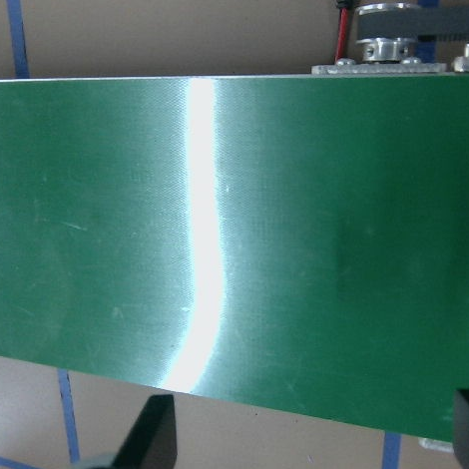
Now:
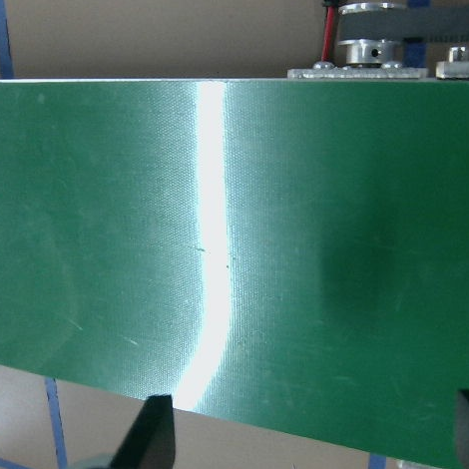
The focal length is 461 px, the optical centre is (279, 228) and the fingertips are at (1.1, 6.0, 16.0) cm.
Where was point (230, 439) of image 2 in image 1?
[237, 428]
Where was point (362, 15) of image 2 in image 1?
[379, 15]
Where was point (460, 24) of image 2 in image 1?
out of view
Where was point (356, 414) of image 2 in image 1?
[364, 394]
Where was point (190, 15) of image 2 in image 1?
[205, 16]
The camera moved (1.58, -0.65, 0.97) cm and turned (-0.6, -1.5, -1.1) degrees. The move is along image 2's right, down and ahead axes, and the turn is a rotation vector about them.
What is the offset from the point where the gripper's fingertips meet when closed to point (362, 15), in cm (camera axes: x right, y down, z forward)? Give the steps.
In image 1: (379, 15)
Lens distortion: small
Without the rotation = (379, 15) rotated by (0.6, 1.5, 1.1) degrees = (396, 10)
Shift in x = 396 - 362 = 34 px
Pixels from centre = 396 - 279 = 117 px
Depth = (focal length × move right - pixels from centre × move ahead) / shift = (461 × 1.58 - 117 × 0.97) / 34 = (728.38 - 113.49) / 34 = 614.89 / 34 = 18.1 cm
Right of the camera = (x - centre x) × depth / focal length = (362 - 279) × 18.1 / 461 = 3.3 cm
Down from the camera = (y - centre y) × depth / focal length = (15 - 228) × 18.1 / 461 = -8.4 cm
Offset = (right, down, depth) - fingertips = (3.3, -8.4, 18.1) - (1.1, 6.0, 16.0) = (2.2, -14.4, 2.1) cm
Between the fingers? no
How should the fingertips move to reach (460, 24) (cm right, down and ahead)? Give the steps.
In image 1: out of view, so can't triangulate
Estimated depth ≈ 15.7 cm
Right of the camera = (x - centre x) × depth / focal length = (460 - 279) × 15.7 / 461 = 6.2 cm
Down from the camera = (y - centre y) × depth / focal length = (24 - 228) × 15.7 / 461 = -6.9 cm
Offset = (right, down, depth) - fingertips = (6.2, -6.9, 15.7) - (1.1, 6.0, 16.0) = (5.1, -12.9, -0.3) cm
Between the fingers? no
